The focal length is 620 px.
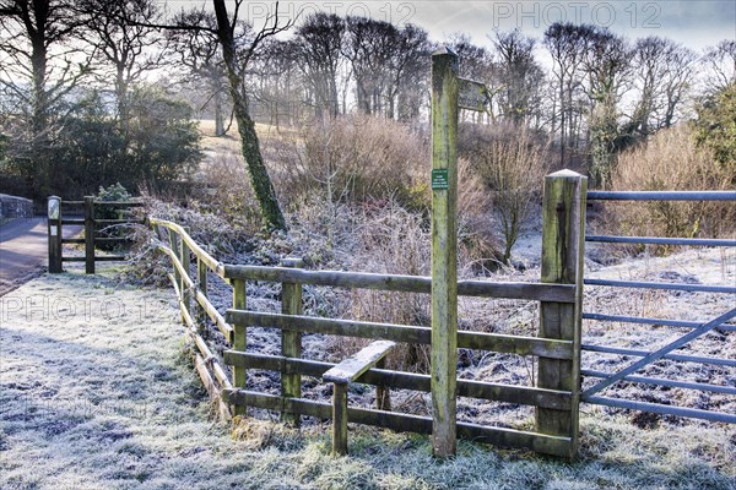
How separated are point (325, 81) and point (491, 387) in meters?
37.3

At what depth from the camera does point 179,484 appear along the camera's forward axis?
338 centimetres

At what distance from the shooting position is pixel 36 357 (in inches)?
244

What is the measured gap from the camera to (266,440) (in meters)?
3.86

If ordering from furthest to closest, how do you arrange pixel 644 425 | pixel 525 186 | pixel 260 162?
pixel 525 186, pixel 260 162, pixel 644 425

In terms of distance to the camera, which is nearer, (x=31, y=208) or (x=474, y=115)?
(x=31, y=208)

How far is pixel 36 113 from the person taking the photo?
24859 mm

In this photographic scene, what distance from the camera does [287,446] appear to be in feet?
12.5

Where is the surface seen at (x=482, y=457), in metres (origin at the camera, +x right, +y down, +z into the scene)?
(0.65, 1.21, 3.51)

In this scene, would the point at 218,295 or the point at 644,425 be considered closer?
the point at 644,425

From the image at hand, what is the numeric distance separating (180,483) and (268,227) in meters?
9.42

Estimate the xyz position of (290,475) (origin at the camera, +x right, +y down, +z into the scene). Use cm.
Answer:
(-43, 126, 338)

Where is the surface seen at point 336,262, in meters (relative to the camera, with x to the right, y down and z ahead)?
(-0.51, 0.29, 10.13)

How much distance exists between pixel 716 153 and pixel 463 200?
656 centimetres

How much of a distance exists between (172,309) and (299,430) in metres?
5.26

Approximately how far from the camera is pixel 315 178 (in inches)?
603

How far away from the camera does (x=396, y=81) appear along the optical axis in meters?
40.4

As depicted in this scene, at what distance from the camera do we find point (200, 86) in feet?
45.0

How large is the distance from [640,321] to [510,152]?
699 inches

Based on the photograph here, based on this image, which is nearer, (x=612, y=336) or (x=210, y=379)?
(x=210, y=379)

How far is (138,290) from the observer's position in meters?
10.2

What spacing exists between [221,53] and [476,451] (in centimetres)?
1274

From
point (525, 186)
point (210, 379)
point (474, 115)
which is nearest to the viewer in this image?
point (210, 379)
